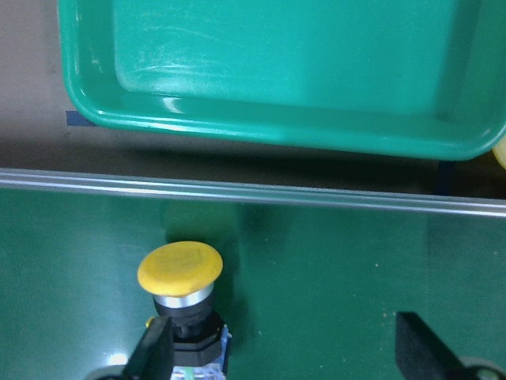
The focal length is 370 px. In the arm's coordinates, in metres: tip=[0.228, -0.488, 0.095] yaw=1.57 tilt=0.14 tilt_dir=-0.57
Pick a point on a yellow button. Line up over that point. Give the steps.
Yellow button: pixel (179, 268)
Spot straight below the gripper: (281, 286)
Gap right in the picture ~ -0.047 m
Gap up in the picture ~ 0.019 m
Picture right, in the arm's axes = (cos(yaw), sin(yaw)) = (cos(1.57), sin(1.57)) = (0.001, 1.000)
Picture up, in the arm's axes = (-sin(yaw), cos(yaw)) = (-1.000, 0.001)
Move = gap right * picture right + gap up * picture up = -0.047 * (0.001, 1.000) + 0.019 * (-1.000, 0.001) = (-0.019, -0.047) m
Goal = tip + move = (0.228, -0.488) + (-0.019, -0.047) = (0.209, -0.535) m
Distance to move = sqrt((-0.019)**2 + (-0.047)**2) = 0.051 m
Lined up before the move (within 0.02 m)? 0.051 >= 0.02, so no
